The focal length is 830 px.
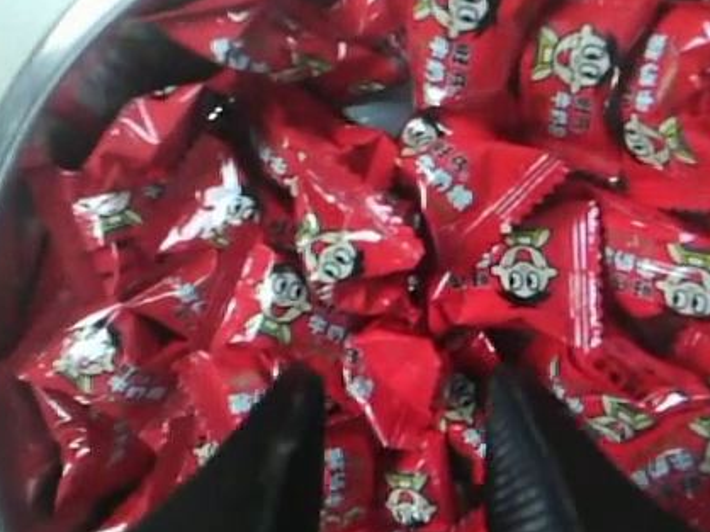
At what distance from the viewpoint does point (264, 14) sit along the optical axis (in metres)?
0.156

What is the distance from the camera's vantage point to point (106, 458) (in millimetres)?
214

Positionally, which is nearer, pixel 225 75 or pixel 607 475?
pixel 607 475

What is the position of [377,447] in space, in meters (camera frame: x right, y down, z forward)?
(0.005, 0.040, 0.190)

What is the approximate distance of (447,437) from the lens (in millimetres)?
186

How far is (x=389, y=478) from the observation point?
191 mm

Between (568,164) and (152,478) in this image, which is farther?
(152,478)

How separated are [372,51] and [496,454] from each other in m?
0.089

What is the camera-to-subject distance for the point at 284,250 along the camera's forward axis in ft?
0.599

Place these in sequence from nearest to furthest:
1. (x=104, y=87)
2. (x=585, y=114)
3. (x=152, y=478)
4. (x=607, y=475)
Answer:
(x=607, y=475)
(x=585, y=114)
(x=104, y=87)
(x=152, y=478)

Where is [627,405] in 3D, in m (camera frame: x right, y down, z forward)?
(0.054, 0.028, 0.166)

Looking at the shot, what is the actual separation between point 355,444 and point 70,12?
0.107m

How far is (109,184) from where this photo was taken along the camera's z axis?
0.583 feet

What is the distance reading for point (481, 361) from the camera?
0.181 m

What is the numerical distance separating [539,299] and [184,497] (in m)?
0.100

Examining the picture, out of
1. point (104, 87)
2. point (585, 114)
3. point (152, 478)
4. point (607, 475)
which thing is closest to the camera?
point (607, 475)

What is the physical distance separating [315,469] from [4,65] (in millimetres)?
157

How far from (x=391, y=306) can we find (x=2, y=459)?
102 millimetres

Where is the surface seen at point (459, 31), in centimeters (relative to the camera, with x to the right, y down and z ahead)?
(1.9, -4.3, 15.2)

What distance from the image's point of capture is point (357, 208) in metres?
0.165

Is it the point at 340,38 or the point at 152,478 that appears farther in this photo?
the point at 152,478

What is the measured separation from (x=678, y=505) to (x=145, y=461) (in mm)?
130

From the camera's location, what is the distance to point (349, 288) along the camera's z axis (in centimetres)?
17.3
